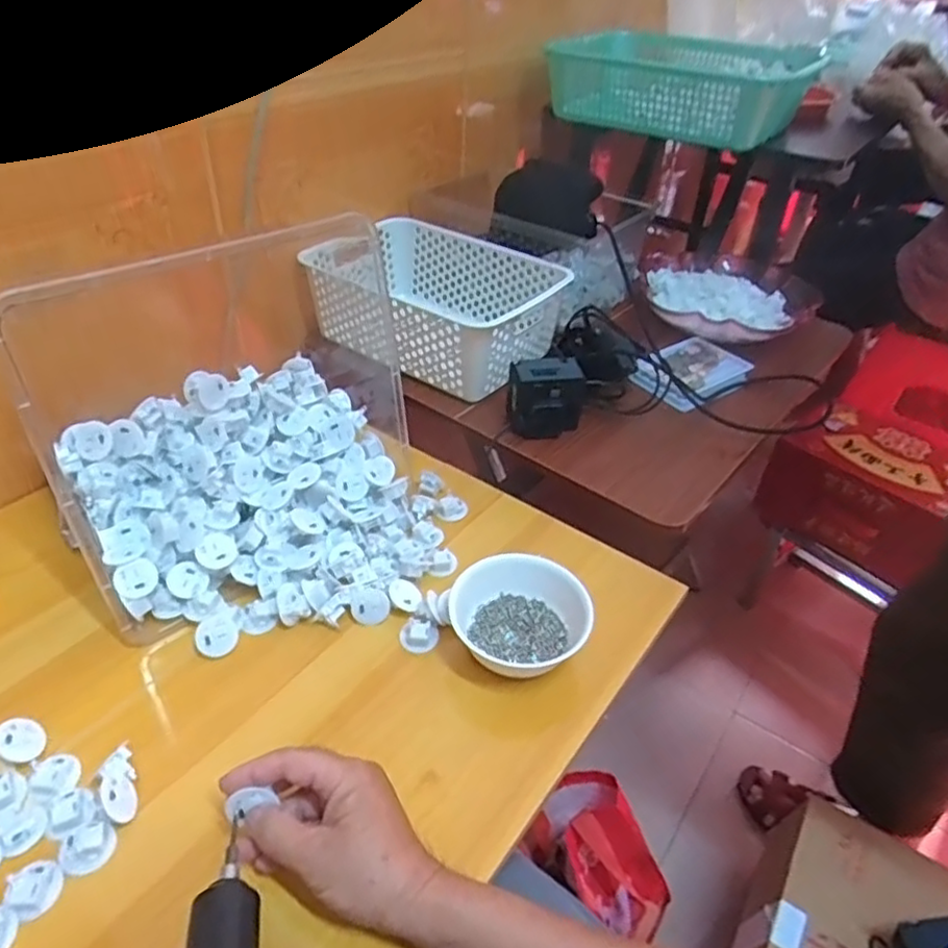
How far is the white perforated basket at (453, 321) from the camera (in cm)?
88.9
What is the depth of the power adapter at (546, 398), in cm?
77.6
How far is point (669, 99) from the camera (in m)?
0.997
